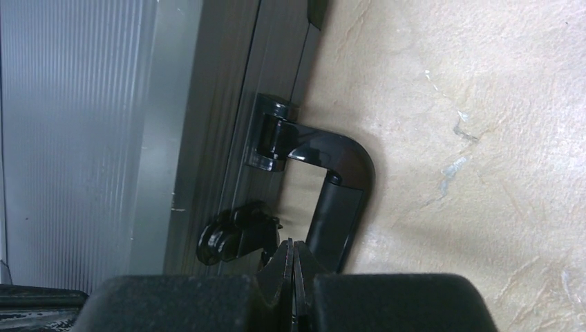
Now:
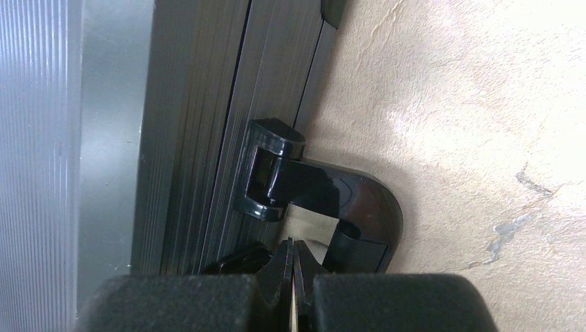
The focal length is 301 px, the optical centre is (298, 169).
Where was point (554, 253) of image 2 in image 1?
[482, 183]
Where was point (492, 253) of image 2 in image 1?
[442, 191]
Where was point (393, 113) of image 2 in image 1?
[365, 92]
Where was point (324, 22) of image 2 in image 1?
[310, 24]
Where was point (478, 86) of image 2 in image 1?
[423, 66]
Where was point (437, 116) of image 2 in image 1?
[396, 91]
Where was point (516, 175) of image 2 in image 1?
[453, 129]
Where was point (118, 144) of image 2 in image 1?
[172, 99]
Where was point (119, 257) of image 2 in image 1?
[166, 186]
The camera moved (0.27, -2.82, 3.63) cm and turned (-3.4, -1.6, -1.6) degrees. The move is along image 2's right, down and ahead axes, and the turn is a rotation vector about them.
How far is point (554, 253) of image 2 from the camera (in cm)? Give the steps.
Match in image 1: (482, 183)
Lens distortion: small
With the camera's turn undone = (482, 183) rotated by (3.4, 1.6, 1.6) degrees = (493, 171)
Disparity in y = 171 - 253 = -82 px
Pixels from centre = 171 - 169 = 2 px
Depth = (focal length * move down - pixels from centre * move ahead) / disparity = (301 * (-2.82) - 2 * 3.63) / (-82) = (-848.82 - 7.26) / (-82) = -856.08 / (-82) = 10.4 cm
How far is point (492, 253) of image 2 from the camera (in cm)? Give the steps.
Match in image 1: (442, 191)
Lens distortion: small
With the camera's turn undone = (442, 191) rotated by (3.4, 1.6, 1.6) degrees = (452, 177)
Disparity in y = 177 - 253 = -76 px
Pixels from centre = 177 - 169 = 8 px
Depth = (focal length * move down - pixels from centre * move ahead) / disparity = (301 * (-2.82) - 8 * 3.63) / (-76) = (-848.82 - 29.04) / (-76) = -877.86 / (-76) = 11.6 cm
